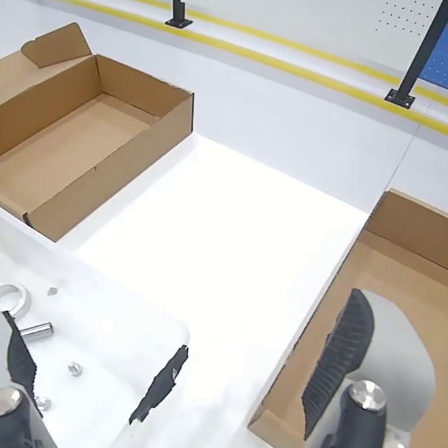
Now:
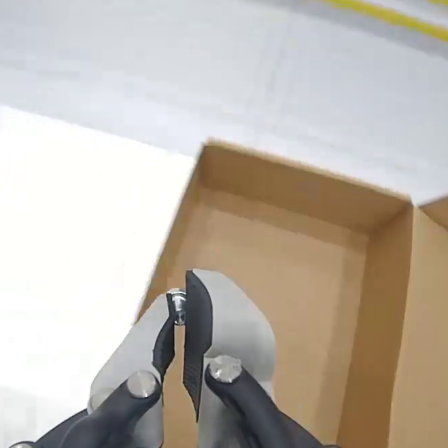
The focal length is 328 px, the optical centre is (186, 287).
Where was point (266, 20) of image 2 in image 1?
[385, 137]
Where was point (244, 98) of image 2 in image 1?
[354, 195]
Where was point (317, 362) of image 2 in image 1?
out of view
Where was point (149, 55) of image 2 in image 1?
[276, 143]
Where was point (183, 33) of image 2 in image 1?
[309, 133]
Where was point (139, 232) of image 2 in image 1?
[303, 251]
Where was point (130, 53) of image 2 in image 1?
[261, 138]
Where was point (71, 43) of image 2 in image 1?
[214, 120]
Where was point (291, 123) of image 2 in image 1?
hidden
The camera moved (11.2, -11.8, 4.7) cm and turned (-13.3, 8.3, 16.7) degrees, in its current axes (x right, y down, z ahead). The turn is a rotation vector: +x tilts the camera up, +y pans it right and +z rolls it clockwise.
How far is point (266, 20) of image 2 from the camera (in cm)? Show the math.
Match in image 1: (385, 137)
Lens distortion: too large to triangulate
Depth by eye ≈ 141.0 cm
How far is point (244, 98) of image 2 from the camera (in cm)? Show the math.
Match in image 1: (354, 195)
Lens distortion: too large to triangulate
Depth by eye ≈ 126.5 cm
